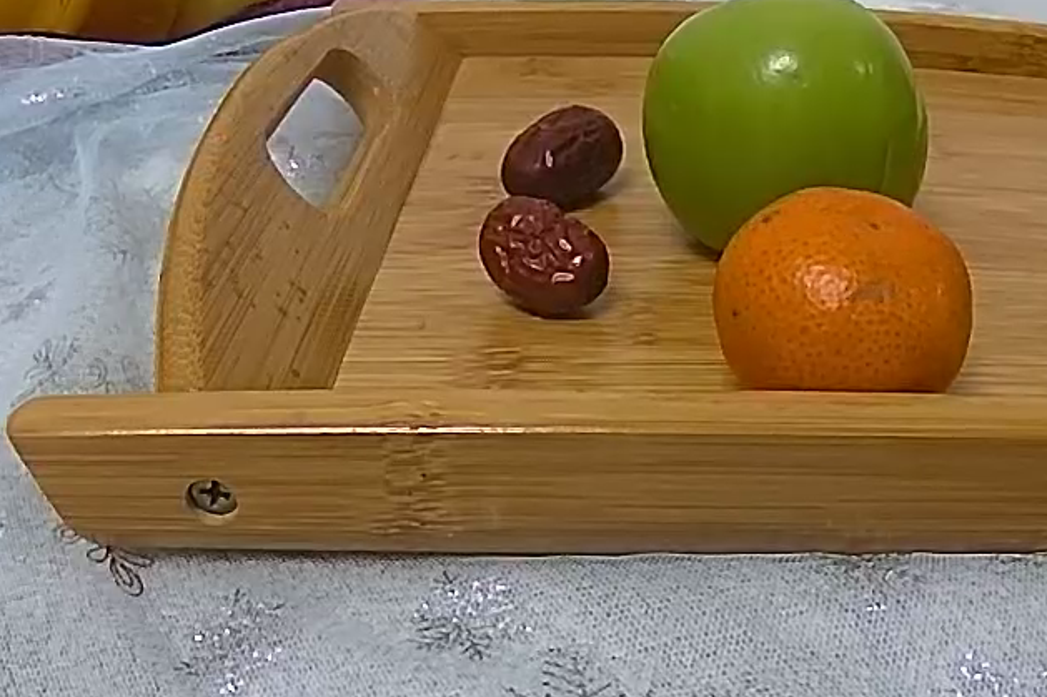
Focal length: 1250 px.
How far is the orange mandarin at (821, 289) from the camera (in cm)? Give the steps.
True size ≈ 4.2 cm
Endpoints: (713, 288), (972, 291)
Apparent size = √((972 − 713)² + (291 − 288)²) = 259 px
Depth = focal length × true size ÷ apparent size = 1250 × 4.2 ÷ 259 = 20.3 cm
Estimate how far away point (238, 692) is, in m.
0.17
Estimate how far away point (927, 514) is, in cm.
18.4
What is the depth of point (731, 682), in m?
0.17
